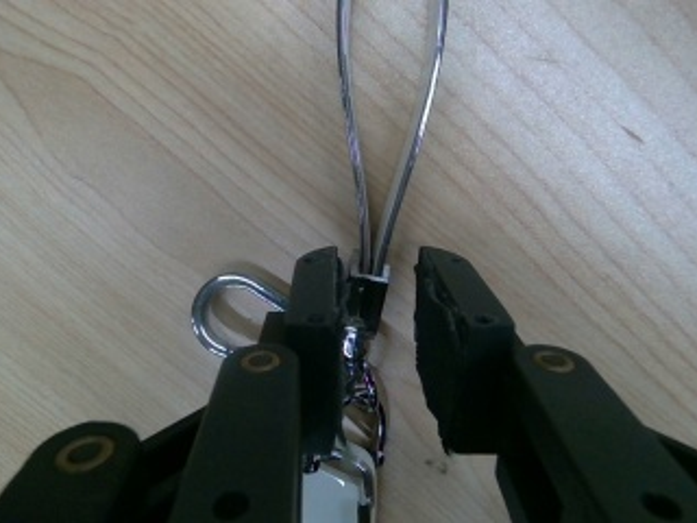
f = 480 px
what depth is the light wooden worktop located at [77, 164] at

About 0.118 metres.

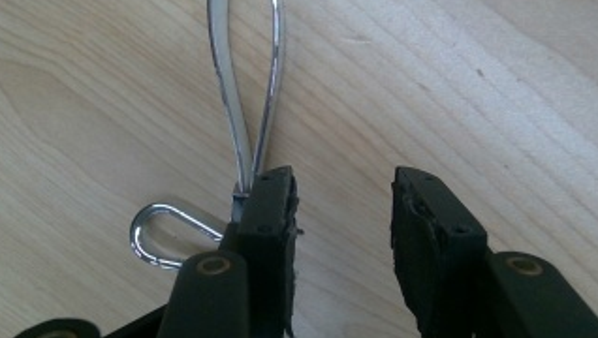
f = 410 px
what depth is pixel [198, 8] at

About 0.134 metres.

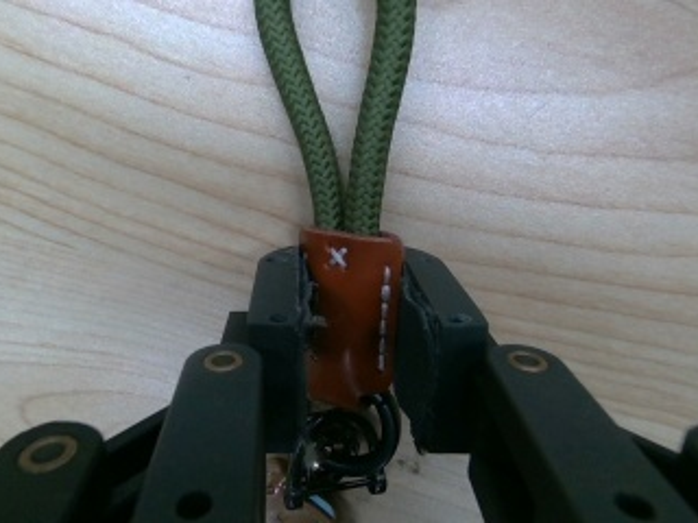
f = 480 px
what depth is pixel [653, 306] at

About 0.115 metres.

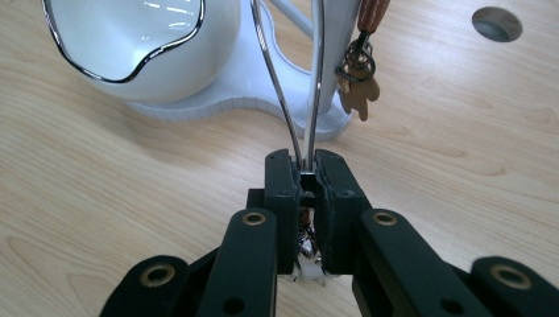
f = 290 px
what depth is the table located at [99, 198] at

About 0.226 metres.

